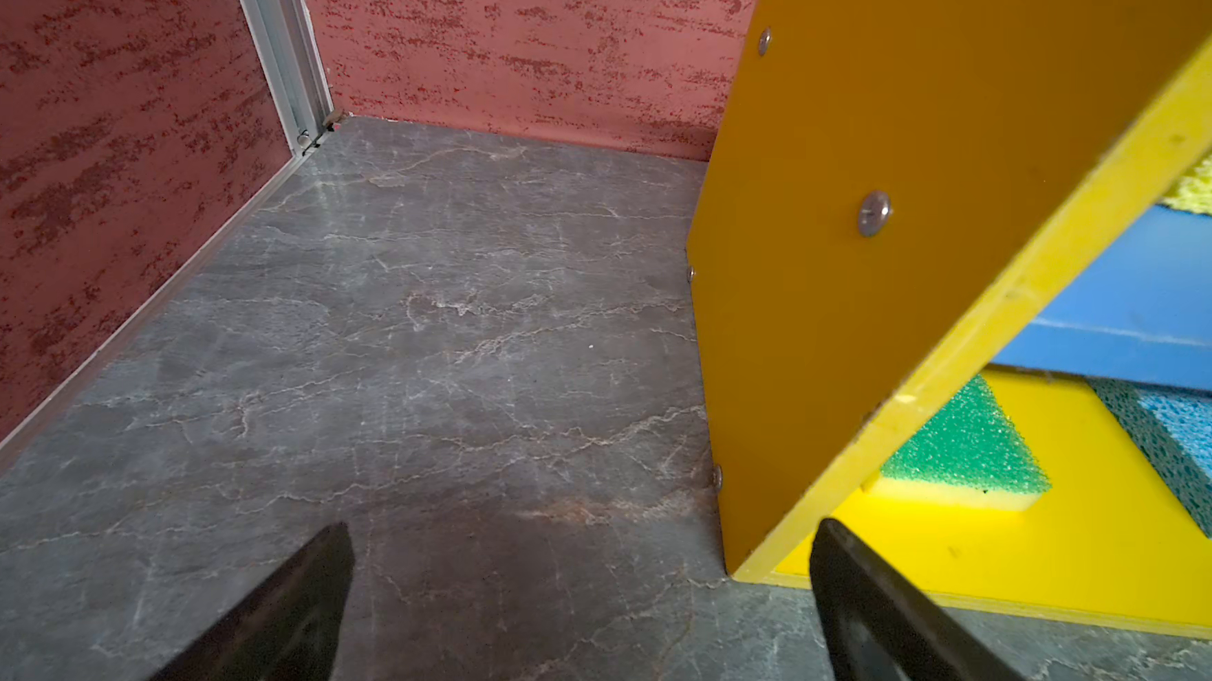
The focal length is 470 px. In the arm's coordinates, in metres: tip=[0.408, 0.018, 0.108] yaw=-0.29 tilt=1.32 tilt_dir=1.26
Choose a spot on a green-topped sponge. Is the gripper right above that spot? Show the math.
Green-topped sponge: pixel (964, 462)
Going straight down, the gripper lands at: (553, 673)
Error right in the picture ≈ 0.167 m
Error up in the picture ≈ 0.060 m
Picture right, in the arm's axes = (cos(yaw), sin(yaw)) = (cos(-0.29), sin(-0.29)) = (0.958, -0.286)
Picture up, in the arm's axes = (-sin(yaw), cos(yaw)) = (0.286, 0.958)
Move = error right × picture right + error up × picture up = 0.167 × (0.958, -0.286) + 0.060 × (0.286, 0.958) = (0.177, 0.010) m
Target = tip + move = (0.408, 0.018) + (0.177, 0.010) = (0.585, 0.028) m
Length of the move = √(0.177² + 0.010²) = 0.177 m
Lined up (within 0.02 m)? 0.177 ≥ 0.02, so no
